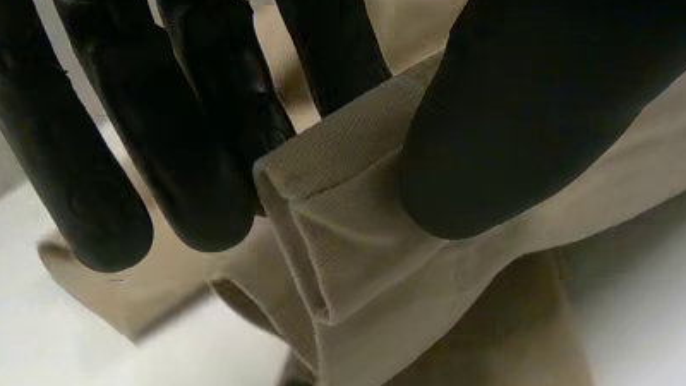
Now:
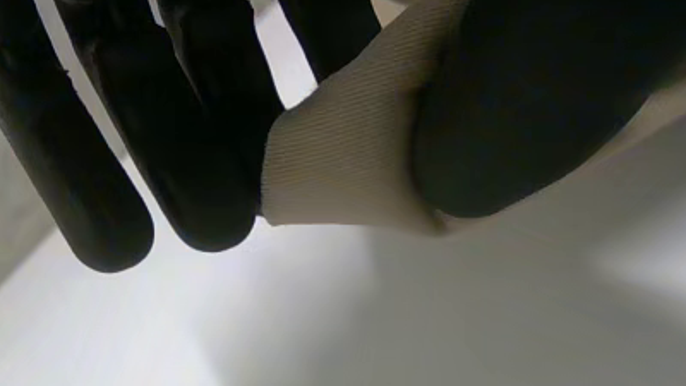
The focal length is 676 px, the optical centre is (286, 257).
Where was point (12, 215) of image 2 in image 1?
out of view
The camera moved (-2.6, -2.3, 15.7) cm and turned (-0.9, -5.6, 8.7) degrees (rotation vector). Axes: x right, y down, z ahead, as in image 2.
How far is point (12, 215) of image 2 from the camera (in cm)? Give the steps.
Match in image 1: out of view, so can't triangulate
Depth by eye ≈ 54.5 cm
